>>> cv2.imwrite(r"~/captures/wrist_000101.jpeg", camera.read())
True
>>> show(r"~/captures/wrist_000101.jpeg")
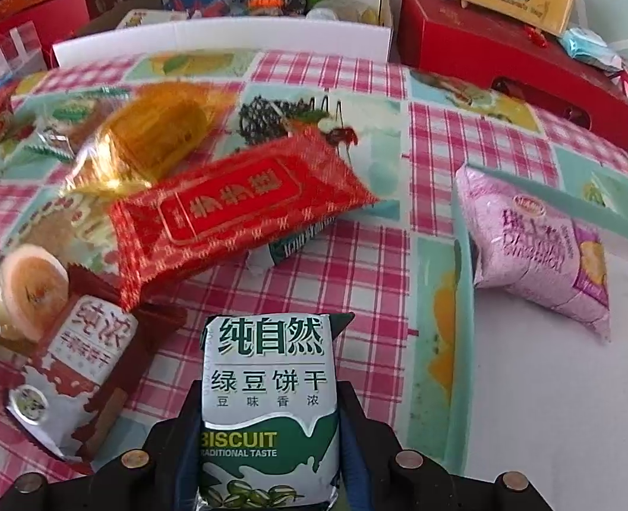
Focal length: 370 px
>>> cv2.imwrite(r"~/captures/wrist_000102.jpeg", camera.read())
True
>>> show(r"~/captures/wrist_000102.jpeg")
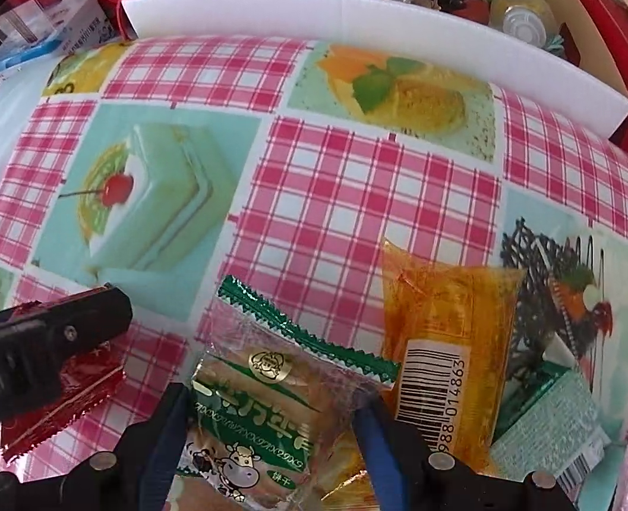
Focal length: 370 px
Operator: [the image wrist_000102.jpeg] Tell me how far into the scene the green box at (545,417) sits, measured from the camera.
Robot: Depth: 12.0 centimetres.
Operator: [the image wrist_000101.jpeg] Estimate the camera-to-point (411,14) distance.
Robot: Roughly 41.2 centimetres from the viewpoint.
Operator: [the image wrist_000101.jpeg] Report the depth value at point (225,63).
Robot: Close to 28.7 centimetres.
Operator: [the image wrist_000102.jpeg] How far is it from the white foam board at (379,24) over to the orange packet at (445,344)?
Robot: About 20.2 centimetres.
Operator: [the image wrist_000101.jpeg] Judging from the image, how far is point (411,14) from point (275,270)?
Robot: Around 44.3 centimetres, point to point.
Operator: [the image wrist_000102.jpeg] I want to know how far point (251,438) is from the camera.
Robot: Maybe 9.2 centimetres.
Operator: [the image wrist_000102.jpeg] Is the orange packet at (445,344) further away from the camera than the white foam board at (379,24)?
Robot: no
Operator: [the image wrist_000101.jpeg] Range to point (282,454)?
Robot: Around 8.6 centimetres.
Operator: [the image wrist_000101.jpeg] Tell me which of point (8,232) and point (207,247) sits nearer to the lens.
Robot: Point (207,247) is closer to the camera.
